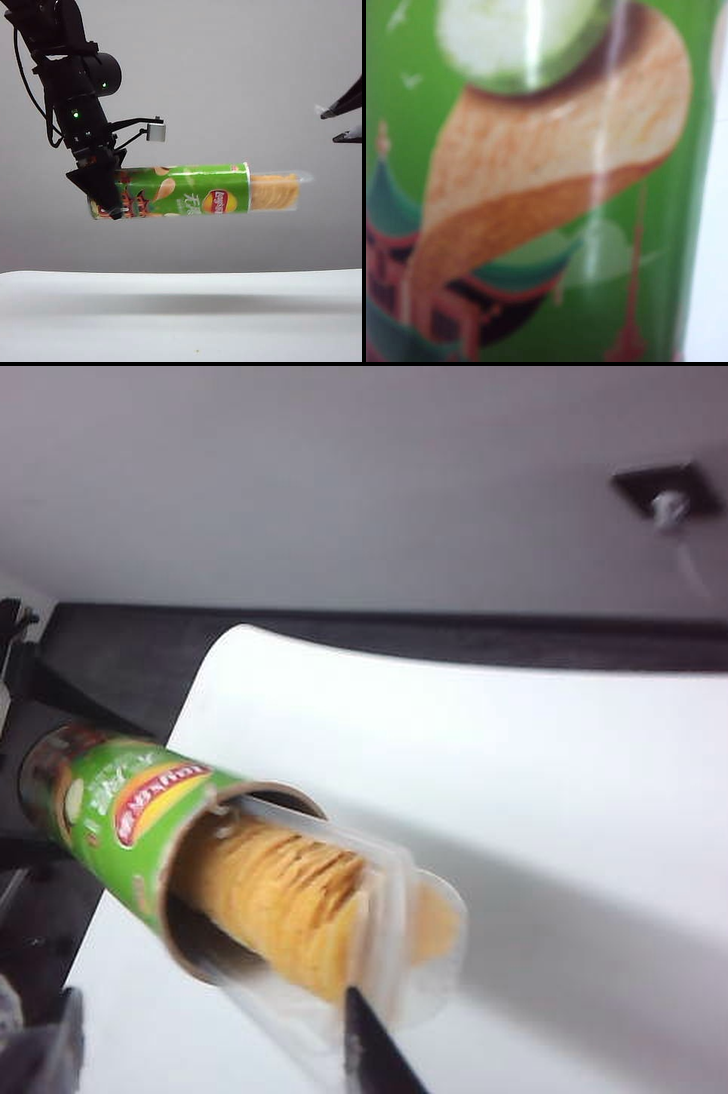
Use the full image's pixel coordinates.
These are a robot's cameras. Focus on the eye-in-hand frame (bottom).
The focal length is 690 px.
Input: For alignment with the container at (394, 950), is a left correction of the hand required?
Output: No.
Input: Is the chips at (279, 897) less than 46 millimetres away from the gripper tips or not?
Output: No.
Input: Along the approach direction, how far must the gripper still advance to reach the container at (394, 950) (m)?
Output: Roughly 0.063 metres ahead of the tips.
